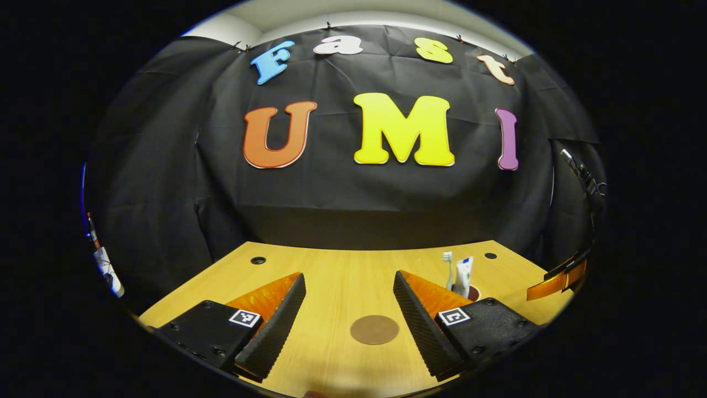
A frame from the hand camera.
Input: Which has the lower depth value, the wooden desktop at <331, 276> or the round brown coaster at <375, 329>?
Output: the round brown coaster
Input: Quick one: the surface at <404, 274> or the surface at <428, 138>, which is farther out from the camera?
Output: the surface at <428, 138>
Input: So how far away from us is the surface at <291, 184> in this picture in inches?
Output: 23.5 inches
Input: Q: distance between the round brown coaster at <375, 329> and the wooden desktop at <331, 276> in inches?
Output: 9.3 inches
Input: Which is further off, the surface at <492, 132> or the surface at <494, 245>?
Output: the surface at <494, 245>
